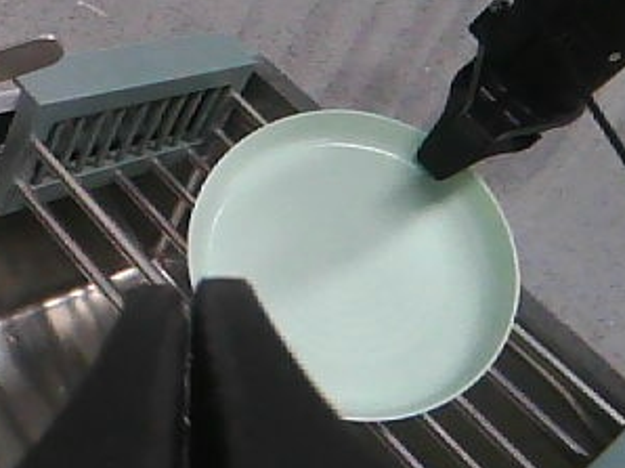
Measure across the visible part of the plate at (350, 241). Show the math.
Actual size ≈ 17.7 cm
Edges: (239, 140), (488, 368)
Size in pixels = sqrt((488 - 239)^2 + (368 - 140)^2) = 338 px
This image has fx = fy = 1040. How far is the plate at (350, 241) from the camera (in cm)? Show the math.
Depth = focal length * actual size / size in pixels = 1040 * 17.7 / 338 = 54.5 cm
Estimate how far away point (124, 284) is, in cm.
63.1
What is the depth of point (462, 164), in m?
0.56
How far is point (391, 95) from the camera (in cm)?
74.2
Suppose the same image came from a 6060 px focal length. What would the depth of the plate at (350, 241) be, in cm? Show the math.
Depth = focal length * actual size / size in pixels = 6060 * 17.7 / 338 = 317.3 cm
